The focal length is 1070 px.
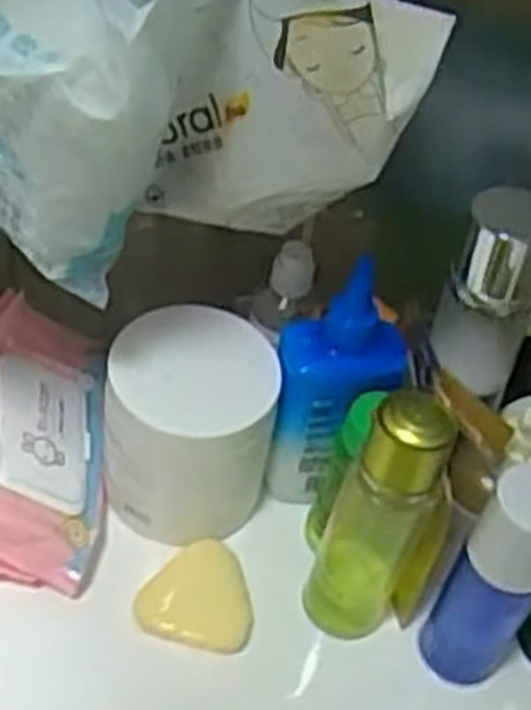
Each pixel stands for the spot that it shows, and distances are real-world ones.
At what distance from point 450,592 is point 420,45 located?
26.4 centimetres

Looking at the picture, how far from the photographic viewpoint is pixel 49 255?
1.480ft

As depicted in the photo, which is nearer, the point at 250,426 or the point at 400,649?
the point at 250,426

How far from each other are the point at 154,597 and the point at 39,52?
293 millimetres

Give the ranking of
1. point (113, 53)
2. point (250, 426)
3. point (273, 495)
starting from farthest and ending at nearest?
point (273, 495)
point (250, 426)
point (113, 53)

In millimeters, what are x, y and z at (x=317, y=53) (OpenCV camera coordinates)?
(20, -117, 415)

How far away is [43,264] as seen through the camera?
0.46 m

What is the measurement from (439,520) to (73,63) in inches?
10.68

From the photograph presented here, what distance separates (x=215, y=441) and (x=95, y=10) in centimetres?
22.5

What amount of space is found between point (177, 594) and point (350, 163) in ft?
0.81

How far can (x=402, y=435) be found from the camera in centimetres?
47.4

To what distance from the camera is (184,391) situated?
0.54m

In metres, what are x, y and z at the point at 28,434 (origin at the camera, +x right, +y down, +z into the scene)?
(-0.125, 0.042, 0.564)

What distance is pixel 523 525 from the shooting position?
477 mm

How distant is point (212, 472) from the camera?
1.797 feet

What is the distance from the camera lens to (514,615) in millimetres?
515

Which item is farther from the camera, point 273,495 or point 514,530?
point 273,495

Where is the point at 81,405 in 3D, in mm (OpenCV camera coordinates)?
(-106, 29, 613)

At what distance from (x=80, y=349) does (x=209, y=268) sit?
0.302 ft

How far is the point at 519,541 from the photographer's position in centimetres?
48.3

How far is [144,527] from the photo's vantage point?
58.1 centimetres

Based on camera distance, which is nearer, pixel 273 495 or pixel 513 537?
pixel 513 537

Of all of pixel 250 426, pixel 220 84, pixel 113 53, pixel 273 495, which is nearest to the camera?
pixel 113 53
